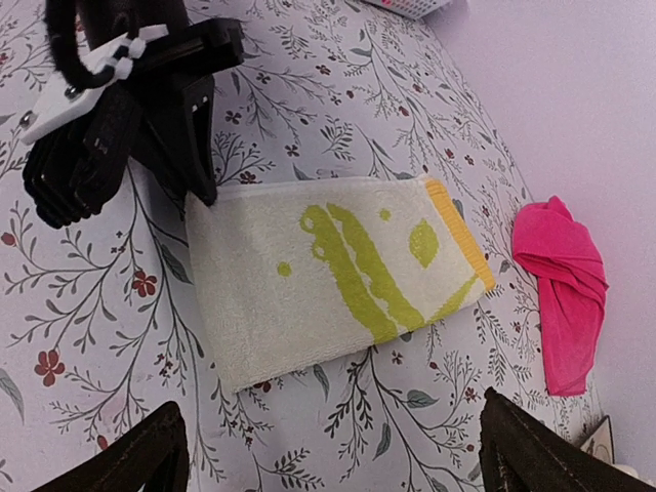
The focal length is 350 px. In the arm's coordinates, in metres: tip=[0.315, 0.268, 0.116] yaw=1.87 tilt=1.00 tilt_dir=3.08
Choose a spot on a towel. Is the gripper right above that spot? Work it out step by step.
Towel: at (324, 269)
Going straight down, the gripper lands at: (242, 411)
Offset right in the image ≈ 0.046 m
Offset up in the image ≈ 0.092 m
Image right, in the arm's axes = (cos(yaw), sin(yaw)) = (cos(1.87), sin(1.87)) = (-0.295, 0.956)
Image up, in the arm's axes = (-sin(yaw), cos(yaw)) = (-0.956, -0.295)
Move = offset right · image right + offset up · image up = 0.046 · (-0.295, 0.956) + 0.092 · (-0.956, -0.295) = (-0.102, 0.017) m
Target = tip + move = (0.315, 0.268) + (-0.102, 0.017) = (0.213, 0.285) m
Length of the move = √((-0.102)² + 0.017²) = 0.103 m
Lined up (within 0.02 m)? 0.103 ≥ 0.02, so no
